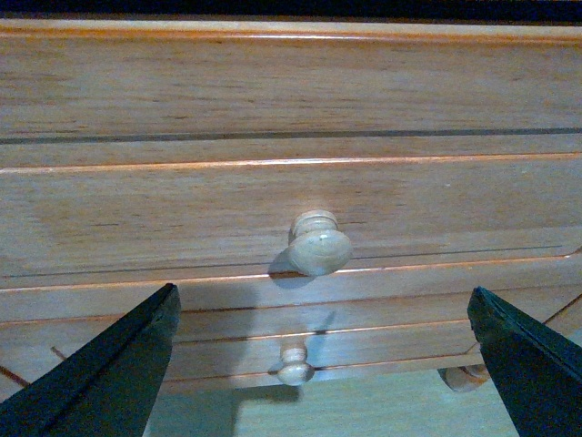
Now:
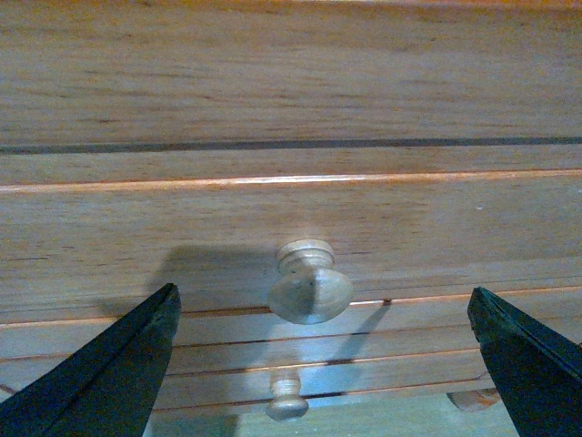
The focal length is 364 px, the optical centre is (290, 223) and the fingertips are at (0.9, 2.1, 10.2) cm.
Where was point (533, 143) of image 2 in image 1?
[483, 134]
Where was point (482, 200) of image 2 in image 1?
[449, 178]
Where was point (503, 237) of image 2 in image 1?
[470, 209]
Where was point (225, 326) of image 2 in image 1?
[246, 290]
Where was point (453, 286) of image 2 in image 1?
[434, 255]
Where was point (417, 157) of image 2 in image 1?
[399, 144]
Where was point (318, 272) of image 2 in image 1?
[325, 231]
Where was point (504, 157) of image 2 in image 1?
[463, 145]
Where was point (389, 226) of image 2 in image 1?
[380, 199]
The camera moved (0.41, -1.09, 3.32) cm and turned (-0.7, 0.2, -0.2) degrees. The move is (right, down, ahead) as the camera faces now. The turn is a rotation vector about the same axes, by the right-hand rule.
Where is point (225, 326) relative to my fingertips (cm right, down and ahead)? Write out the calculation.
Same point in image 1: (246, 290)
Lens distortion: small
Without the rotation = (246, 290) rotated by (0.7, -0.2, 0.2) degrees = (245, 285)
Disparity in y = 285 - 326 = -41 px
Pixels from centre = 285 - 223 = 62 px
Depth = (focal length · move down - pixels from centre · move ahead) / disparity = (364 · (-1.09) - 62 · 3.32) / (-41) = (-396.76 - 205.84) / (-41) = -602.6 / (-41) = 14.7 cm
Right of the camera = (x - centre x) · depth / focal length = (225 - 290) · 14.7 / 364 = -2.6 cm
Down from the camera = (y - centre y) · depth / focal length = (326 - 223) · 14.7 / 364 = 4.2 cm
From the fingertips = (right, down, depth) - fingertips = (-2.6, 4.2, 14.7) - (0.9, 2.1, 10.2) = (-3.5, 2.1, 4.5) cm
Between the fingers? no
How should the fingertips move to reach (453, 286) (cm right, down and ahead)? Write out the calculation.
Same point in image 1: (434, 255)
Lens distortion: small
Without the rotation = (434, 255) rotated by (0.7, -0.2, 0.2) degrees = (432, 251)
Disparity in y = 251 - 286 = -35 px
Pixels from centre = 251 - 223 = 28 px
Depth = (focal length · move down - pixels from centre · move ahead) / disparity = (364 · (-1.09) - 28 · 3.32) / (-35) = (-396.76 - 92.96) / (-35) = -489.72 / (-35) = 14.0 cm
Right of the camera = (x - centre x) · depth / focal length = (453 - 290) · 14.0 / 364 = 6.3 cm
Down from the camera = (y - centre y) · depth / focal length = (286 - 223) · 14.0 / 364 = 2.4 cm
From the fingertips = (right, down, depth) - fingertips = (6.3, 2.4, 14.0) - (0.9, 2.1, 10.2) = (5.4, 0.3, 3.8) cm
Between the fingers? no
